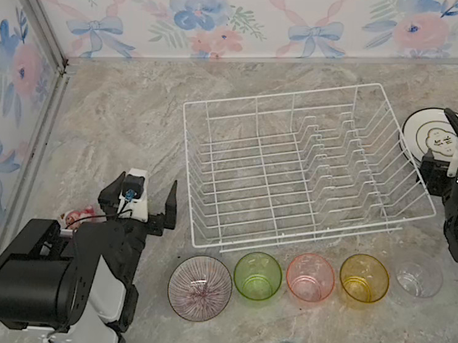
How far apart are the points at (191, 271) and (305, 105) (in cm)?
49.1
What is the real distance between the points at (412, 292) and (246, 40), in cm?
70.9
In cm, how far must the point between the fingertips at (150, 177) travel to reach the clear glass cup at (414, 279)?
53.7
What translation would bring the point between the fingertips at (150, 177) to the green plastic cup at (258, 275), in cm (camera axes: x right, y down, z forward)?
20.9, 18.0, -2.3
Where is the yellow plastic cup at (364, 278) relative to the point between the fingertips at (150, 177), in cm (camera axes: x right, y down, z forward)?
40.6, 18.4, -2.8
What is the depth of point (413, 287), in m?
0.859
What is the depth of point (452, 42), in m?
1.229
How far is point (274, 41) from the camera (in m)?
1.224
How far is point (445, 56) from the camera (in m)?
1.267
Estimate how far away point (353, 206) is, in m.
0.963
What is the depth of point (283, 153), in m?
1.043
